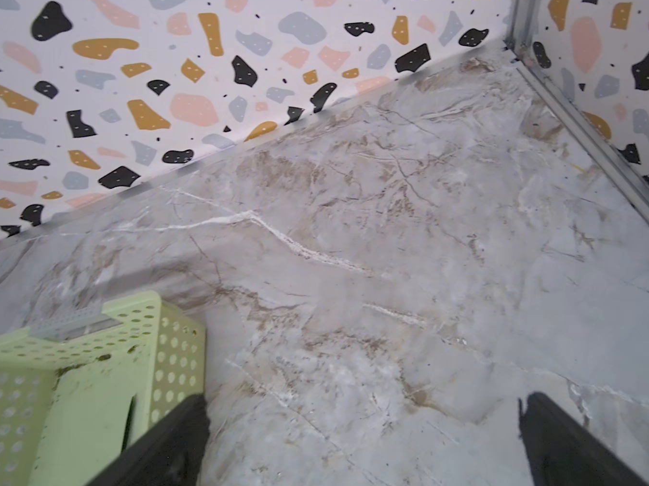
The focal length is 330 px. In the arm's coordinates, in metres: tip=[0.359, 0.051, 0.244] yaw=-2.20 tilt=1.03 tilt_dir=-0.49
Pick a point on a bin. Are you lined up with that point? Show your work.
Bin: pixel (10, 390)
Going straight down, the gripper lands at: (420, 426)
Offset right in the image ≈ -0.411 m
Offset up in the image ≈ 0.033 m
Image right, in the arm's axes = (cos(yaw), sin(yaw)) = (cos(-2.20), sin(-2.20)) = (-0.589, -0.808)
Image up, in the arm's axes = (-sin(yaw), cos(yaw)) = (0.808, -0.589)
Move = offset right * image right + offset up * image up = -0.411 * (-0.589, -0.808) + 0.033 * (0.808, -0.589) = (0.269, 0.313) m
Target = tip + move = (0.359, 0.051) + (0.269, 0.313) = (0.628, 0.364) m
Distance to move = sqrt(0.269^2 + 0.313^2) = 0.413 m
Lined up (within 0.02 m)? 0.413 >= 0.02, so no
